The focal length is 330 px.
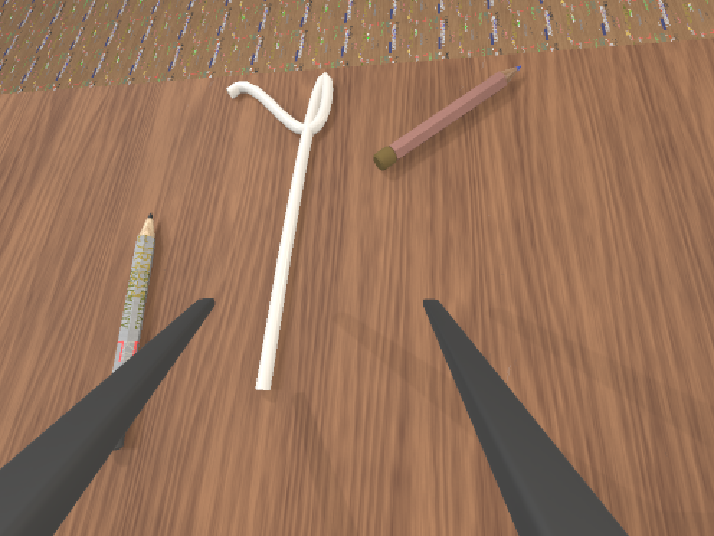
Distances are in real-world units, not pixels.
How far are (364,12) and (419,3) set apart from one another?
8.22 inches

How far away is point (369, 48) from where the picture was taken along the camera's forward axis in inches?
47.63

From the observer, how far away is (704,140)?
170 mm

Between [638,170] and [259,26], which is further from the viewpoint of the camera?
[259,26]

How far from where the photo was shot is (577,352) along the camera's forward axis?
14.6 cm

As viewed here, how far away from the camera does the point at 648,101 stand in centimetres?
18.2

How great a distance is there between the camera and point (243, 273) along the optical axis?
0.180 meters

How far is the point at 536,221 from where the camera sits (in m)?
0.168

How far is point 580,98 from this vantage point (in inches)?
7.40

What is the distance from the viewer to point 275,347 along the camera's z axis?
0.524 feet

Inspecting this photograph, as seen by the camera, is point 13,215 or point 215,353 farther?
point 13,215

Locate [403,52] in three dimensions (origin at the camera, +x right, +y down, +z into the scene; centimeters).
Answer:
(16.6, -77.1, 118.1)

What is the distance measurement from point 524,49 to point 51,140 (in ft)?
4.400

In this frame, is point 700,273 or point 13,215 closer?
point 700,273

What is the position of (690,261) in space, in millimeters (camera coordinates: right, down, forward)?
(153, -3, 152)

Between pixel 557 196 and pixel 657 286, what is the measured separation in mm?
59

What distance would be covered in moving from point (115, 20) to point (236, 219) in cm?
195.5

